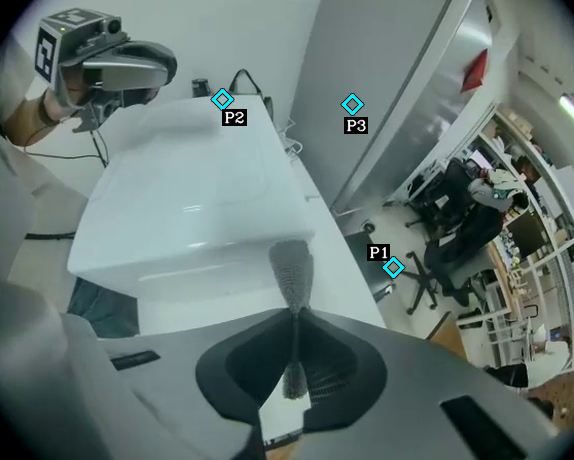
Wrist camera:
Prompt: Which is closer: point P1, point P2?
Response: point P2

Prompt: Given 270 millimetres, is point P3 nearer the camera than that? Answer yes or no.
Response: no

